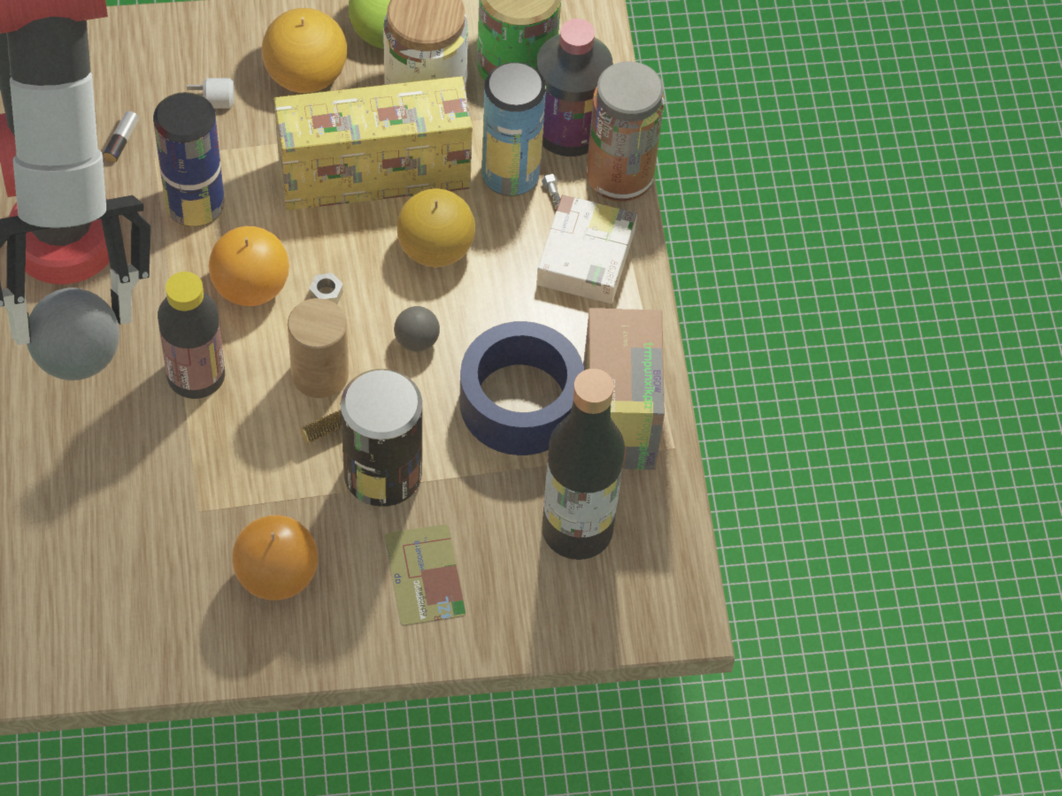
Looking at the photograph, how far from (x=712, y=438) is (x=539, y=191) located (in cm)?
76.6

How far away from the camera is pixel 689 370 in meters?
3.110

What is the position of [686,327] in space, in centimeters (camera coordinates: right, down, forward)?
(18.6, -8.4, 314.1)

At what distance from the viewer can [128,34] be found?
243.8 cm

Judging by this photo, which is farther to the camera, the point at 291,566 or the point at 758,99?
the point at 758,99

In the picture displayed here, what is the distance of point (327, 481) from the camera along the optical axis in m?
2.202

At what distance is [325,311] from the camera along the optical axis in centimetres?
219.1

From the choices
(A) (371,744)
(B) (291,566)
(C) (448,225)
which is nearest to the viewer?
(B) (291,566)

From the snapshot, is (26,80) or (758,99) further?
(758,99)

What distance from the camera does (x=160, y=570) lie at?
2154mm

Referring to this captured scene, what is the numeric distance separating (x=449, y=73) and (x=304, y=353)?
315 mm

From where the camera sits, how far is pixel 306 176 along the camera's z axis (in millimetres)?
2302

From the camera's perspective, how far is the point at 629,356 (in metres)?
2.167

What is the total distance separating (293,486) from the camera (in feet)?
7.215

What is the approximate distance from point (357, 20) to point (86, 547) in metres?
0.567

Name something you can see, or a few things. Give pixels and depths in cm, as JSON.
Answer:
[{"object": "box", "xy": [586, 248], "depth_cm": 230.0}, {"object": "bottle", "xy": [583, 471], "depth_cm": 205.1}]

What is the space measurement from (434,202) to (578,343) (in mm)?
175

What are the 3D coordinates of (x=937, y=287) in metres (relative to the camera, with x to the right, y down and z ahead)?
(0.495, -0.135, 3.185)
